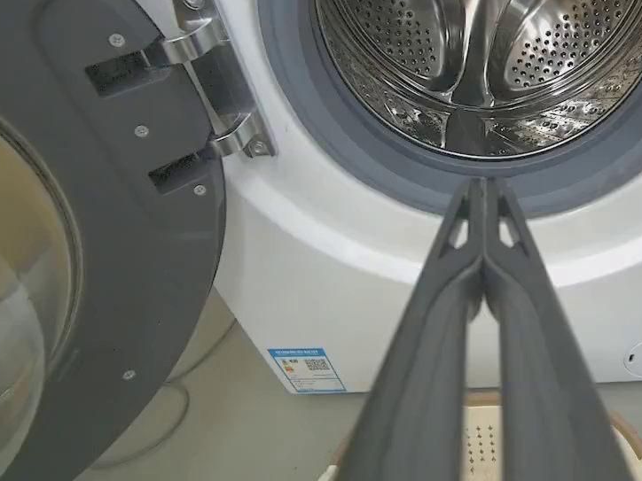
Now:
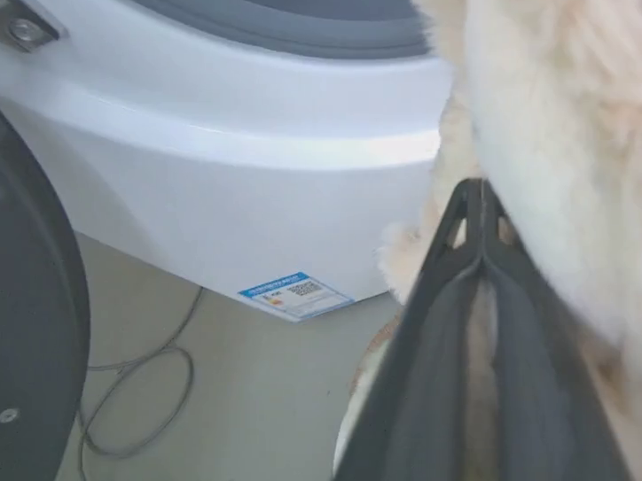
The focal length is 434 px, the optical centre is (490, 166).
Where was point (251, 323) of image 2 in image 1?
[251, 384]
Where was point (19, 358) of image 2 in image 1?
[155, 339]
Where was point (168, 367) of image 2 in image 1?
[169, 400]
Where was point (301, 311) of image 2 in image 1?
[302, 385]
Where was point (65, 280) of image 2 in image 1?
[205, 298]
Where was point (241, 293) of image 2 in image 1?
[269, 351]
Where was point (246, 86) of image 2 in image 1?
[357, 209]
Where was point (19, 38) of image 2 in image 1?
[253, 150]
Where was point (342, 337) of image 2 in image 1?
[324, 420]
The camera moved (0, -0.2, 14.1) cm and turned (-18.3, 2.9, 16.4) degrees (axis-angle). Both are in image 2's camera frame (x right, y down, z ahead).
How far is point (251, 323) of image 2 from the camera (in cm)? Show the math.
Same point in image 1: (251, 384)
Lens distortion: small
With the camera's turn undone = (251, 384) rotated by (18.3, -2.9, -16.4) degrees = (299, 288)
Disparity in x = 299 - 251 = 48 px
Pixels from centre = 299 - 490 = -191 px
Depth = (focal length * move right - pixels from centre * move ahead) / disparity = (434 * 0 - (-191) * 14.1) / 48 = (0 - (-2693.1)) / 48 = 2693.1 / 48 = 56.1 cm
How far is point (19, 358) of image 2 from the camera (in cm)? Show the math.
Same point in image 1: (155, 339)
Lens distortion: too large to triangulate
Depth by eye ≈ 20.9 cm
